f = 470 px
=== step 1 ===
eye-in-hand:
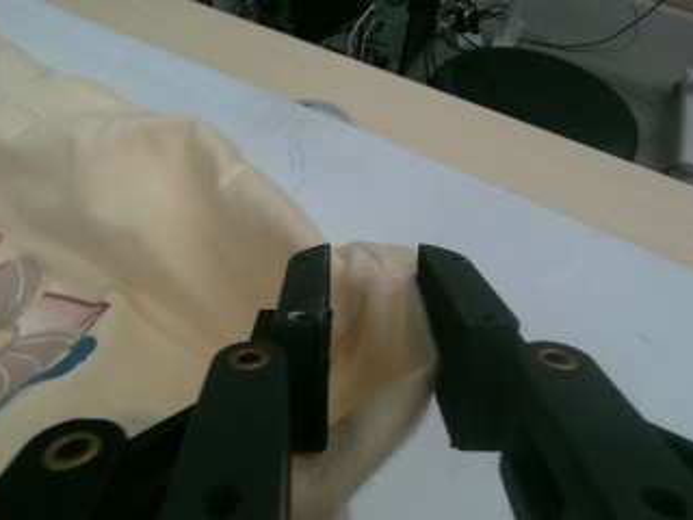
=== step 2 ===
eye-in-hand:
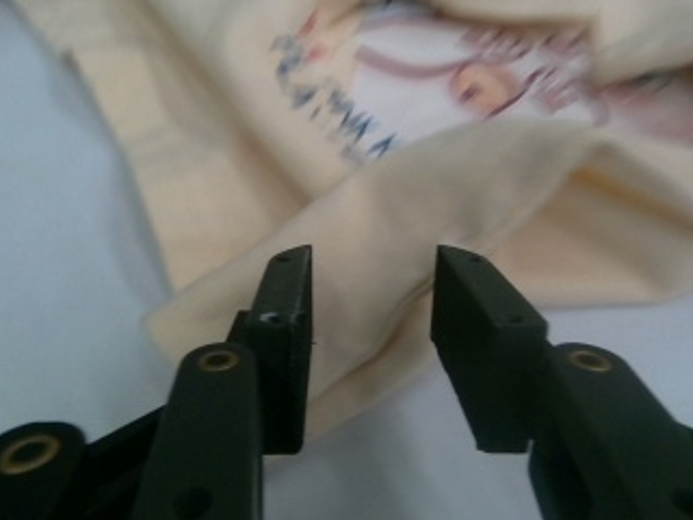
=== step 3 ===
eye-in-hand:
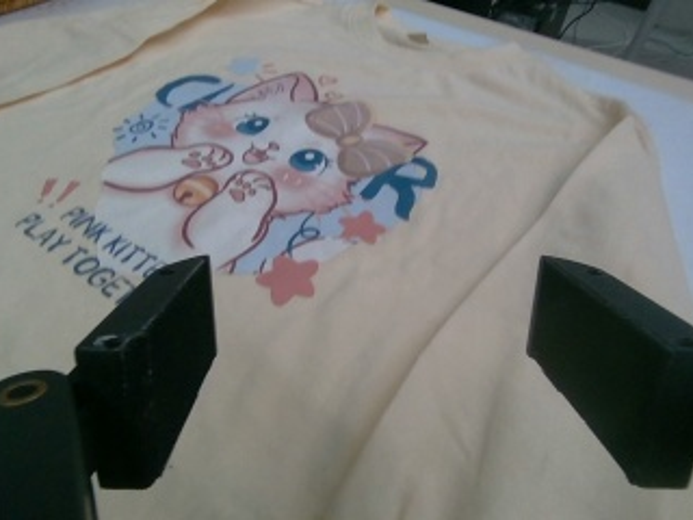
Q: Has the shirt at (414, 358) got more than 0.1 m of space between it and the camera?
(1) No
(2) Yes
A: (2) Yes
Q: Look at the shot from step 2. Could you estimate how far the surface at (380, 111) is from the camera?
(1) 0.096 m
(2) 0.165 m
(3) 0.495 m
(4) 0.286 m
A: (2) 0.165 m
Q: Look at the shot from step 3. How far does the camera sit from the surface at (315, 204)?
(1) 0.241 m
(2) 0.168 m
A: (1) 0.241 m
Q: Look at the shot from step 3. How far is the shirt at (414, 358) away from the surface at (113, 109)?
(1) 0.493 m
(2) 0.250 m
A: (2) 0.250 m
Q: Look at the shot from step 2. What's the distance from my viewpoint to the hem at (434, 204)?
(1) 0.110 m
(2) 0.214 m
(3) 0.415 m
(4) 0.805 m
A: (1) 0.110 m
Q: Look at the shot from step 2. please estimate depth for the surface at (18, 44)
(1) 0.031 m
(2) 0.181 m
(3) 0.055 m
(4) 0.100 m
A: (2) 0.181 m
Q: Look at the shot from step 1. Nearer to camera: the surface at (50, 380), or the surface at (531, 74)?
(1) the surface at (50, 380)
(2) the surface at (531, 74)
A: (1) the surface at (50, 380)
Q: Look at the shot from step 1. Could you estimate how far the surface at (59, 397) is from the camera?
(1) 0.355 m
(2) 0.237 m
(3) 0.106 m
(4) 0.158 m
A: (4) 0.158 m
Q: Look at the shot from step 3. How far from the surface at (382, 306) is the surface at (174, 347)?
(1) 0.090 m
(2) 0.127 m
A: (2) 0.127 m
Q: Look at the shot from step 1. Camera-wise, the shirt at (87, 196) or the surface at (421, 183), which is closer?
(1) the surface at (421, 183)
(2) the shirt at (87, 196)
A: (2) the shirt at (87, 196)
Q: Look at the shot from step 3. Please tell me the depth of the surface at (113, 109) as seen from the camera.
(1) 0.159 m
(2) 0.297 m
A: (2) 0.297 m
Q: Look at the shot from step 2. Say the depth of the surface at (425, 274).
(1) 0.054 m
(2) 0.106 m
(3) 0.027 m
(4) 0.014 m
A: (2) 0.106 m
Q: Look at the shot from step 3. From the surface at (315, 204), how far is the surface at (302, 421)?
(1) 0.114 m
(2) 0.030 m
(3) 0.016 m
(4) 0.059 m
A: (1) 0.114 m
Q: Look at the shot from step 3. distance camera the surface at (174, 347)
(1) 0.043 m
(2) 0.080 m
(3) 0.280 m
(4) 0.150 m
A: (2) 0.080 m
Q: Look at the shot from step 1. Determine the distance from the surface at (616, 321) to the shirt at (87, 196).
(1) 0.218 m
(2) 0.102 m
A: (1) 0.218 m
